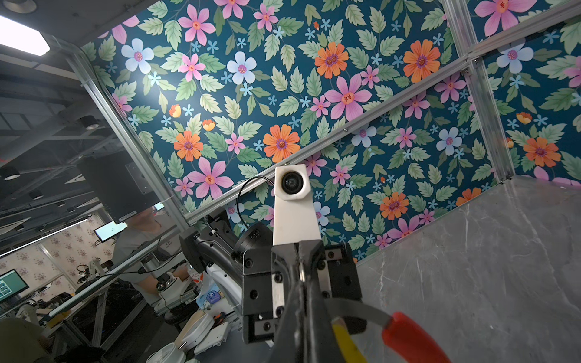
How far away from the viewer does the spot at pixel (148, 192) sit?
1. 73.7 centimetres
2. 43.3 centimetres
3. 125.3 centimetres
1
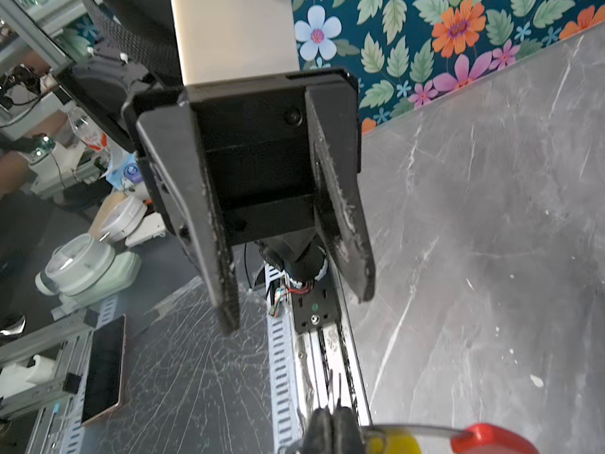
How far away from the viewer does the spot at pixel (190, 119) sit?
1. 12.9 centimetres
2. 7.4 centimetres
1
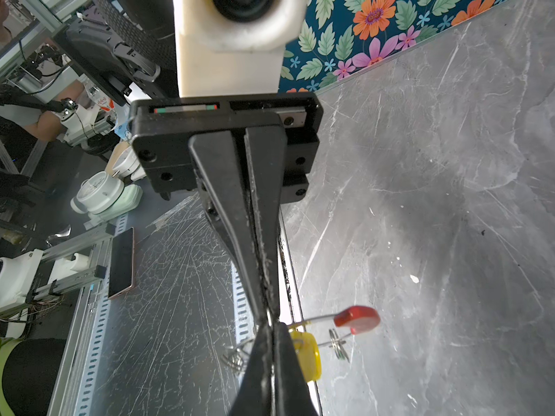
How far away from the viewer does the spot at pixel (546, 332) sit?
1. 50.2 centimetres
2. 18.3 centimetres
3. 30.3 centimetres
3
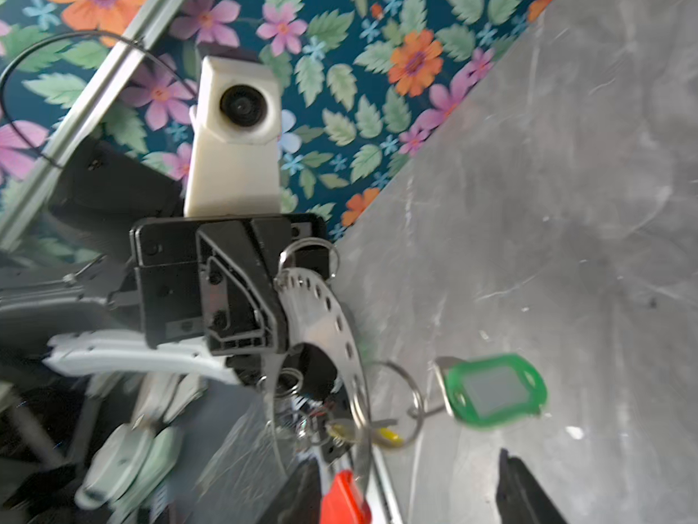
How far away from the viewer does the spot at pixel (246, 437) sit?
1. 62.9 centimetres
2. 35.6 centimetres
1
